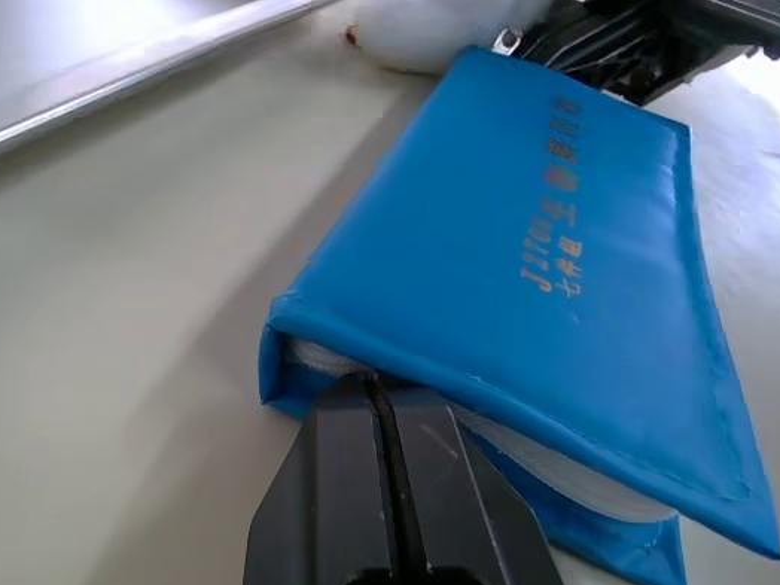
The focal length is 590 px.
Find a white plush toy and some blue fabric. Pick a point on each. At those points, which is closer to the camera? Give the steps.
White plush toy: at (419, 20), depth ≈ 20.2 cm
Blue fabric: at (514, 268), depth ≈ 11.5 cm
Depths: 11.5 < 20.2
Closer: blue fabric
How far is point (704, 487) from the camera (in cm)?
8.8
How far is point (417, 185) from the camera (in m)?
0.129
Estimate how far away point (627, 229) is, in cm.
13.9
